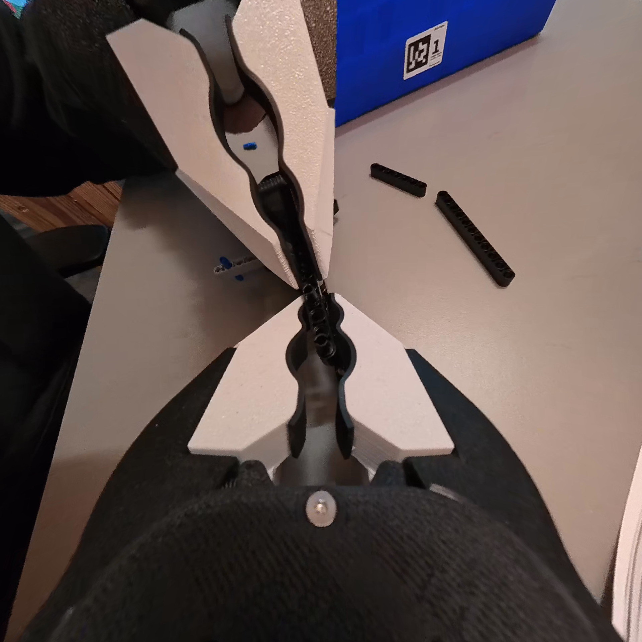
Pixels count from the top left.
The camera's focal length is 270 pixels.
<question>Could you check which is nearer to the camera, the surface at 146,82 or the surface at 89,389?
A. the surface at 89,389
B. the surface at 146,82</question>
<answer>B.</answer>
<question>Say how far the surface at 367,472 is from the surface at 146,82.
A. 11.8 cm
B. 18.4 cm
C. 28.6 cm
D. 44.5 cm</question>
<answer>B.</answer>
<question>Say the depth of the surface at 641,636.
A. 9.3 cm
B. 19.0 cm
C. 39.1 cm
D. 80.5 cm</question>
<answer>A.</answer>
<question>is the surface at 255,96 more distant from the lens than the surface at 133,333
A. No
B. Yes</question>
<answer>A.</answer>
